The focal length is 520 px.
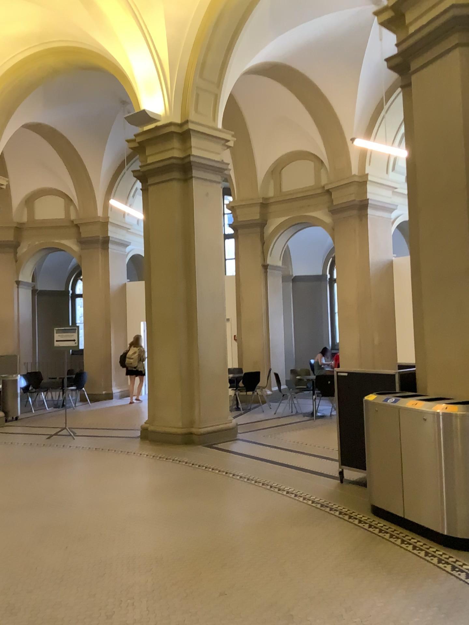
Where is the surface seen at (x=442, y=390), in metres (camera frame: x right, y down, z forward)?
(1.80, 0.73, 4.50)

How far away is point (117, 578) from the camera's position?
133 inches

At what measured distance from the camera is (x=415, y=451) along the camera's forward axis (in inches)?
154

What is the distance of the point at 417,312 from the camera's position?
15.7 feet

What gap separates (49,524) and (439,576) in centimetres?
299

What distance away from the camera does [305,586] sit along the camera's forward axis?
126 inches

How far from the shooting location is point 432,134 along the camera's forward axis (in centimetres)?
457

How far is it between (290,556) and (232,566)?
1.38ft

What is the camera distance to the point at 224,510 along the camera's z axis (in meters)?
4.57

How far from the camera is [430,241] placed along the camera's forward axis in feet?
15.2

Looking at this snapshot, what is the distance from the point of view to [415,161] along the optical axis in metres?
4.71

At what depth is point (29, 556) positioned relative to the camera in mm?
3711

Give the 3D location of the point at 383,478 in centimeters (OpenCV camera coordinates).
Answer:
(121, 140, 421)

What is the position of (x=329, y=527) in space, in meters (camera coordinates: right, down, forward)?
(0.75, 1.74, 4.09)
